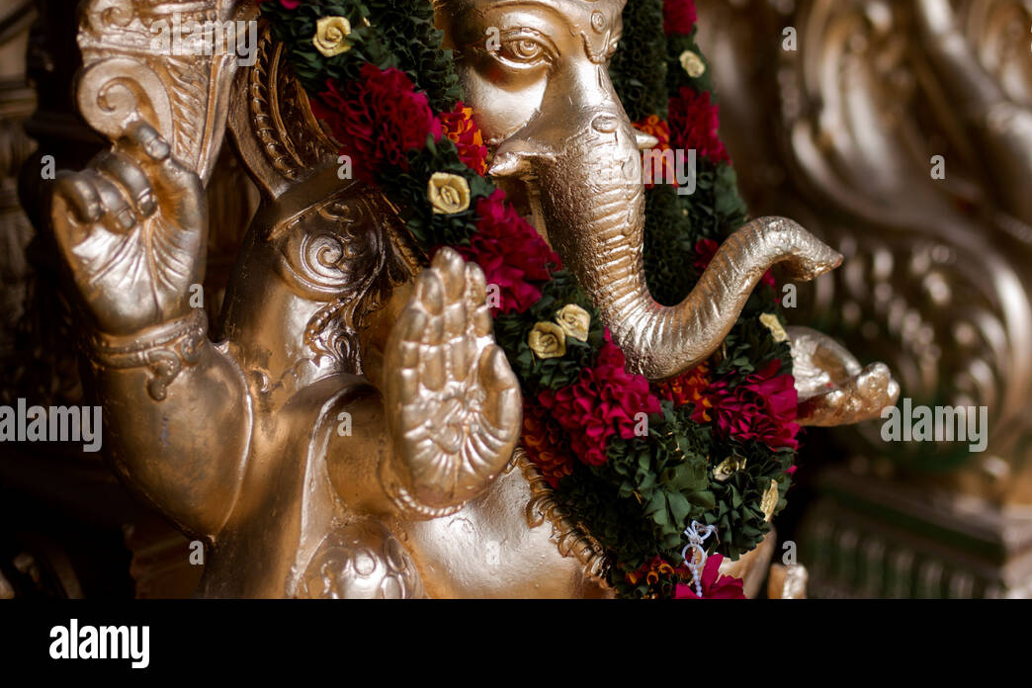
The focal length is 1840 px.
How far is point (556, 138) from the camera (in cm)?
90.1
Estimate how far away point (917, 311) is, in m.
1.439
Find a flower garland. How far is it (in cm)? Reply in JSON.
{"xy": [540, 306], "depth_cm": 89.1}
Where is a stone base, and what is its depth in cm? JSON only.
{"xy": [972, 545], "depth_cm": 142.9}
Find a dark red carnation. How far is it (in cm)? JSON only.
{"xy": [377, 119], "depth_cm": 86.7}
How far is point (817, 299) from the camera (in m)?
1.512
